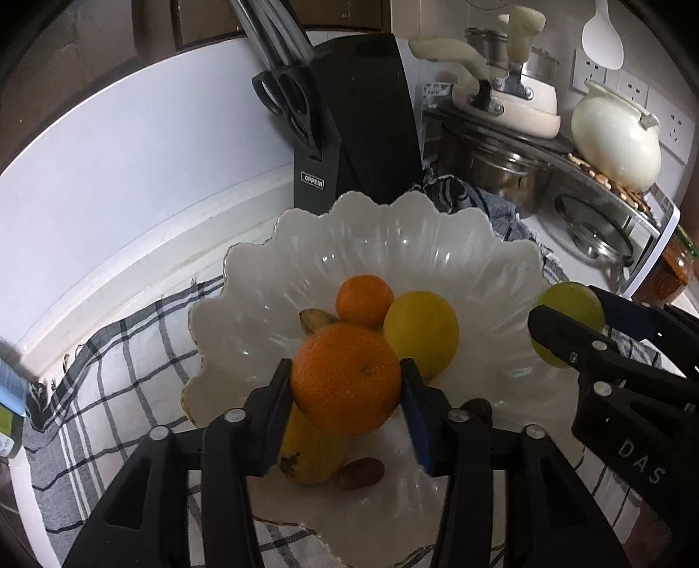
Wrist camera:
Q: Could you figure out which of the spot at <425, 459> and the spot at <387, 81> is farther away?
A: The spot at <387, 81>.
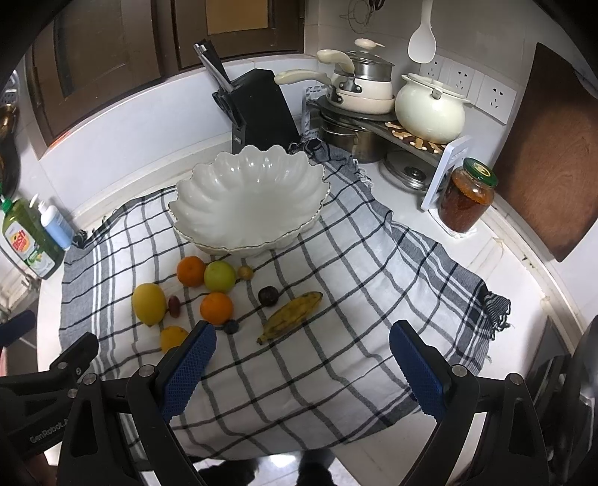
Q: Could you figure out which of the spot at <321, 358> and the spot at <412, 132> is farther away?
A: The spot at <412, 132>.
